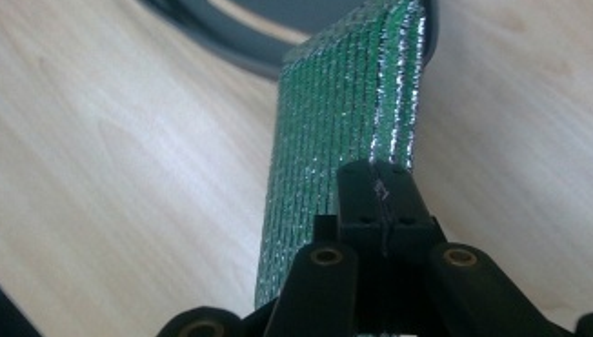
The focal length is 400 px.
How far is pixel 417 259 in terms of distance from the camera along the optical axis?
77 millimetres

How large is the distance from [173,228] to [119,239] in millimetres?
38

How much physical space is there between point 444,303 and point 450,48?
20.2 cm

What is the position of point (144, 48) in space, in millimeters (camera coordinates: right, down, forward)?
(-97, -77, 264)

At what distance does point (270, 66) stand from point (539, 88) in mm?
160

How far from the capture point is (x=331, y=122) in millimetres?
150

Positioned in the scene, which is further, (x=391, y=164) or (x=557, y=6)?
(x=557, y=6)

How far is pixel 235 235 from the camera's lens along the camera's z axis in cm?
25.0

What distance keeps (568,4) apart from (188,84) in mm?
233

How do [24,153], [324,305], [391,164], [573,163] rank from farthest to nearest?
1. [24,153]
2. [573,163]
3. [391,164]
4. [324,305]

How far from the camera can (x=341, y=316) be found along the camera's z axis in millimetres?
57

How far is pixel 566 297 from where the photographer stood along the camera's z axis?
0.703ft

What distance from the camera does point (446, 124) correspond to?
0.23m

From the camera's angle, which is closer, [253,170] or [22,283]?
[253,170]

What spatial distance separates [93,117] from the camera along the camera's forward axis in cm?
26.9

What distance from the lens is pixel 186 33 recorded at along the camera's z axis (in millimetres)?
254

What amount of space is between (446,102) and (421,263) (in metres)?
0.17

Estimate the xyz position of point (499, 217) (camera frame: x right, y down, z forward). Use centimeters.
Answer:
(11.9, 2.9, 22.2)

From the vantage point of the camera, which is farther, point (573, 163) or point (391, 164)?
point (573, 163)

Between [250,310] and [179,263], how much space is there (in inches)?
2.13

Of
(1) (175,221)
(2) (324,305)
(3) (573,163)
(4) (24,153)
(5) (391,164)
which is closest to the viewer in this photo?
(2) (324,305)

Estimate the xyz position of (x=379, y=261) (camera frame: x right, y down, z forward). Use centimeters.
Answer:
(1.7, 1.9, 7.9)

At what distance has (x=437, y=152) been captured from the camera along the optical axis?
229 millimetres
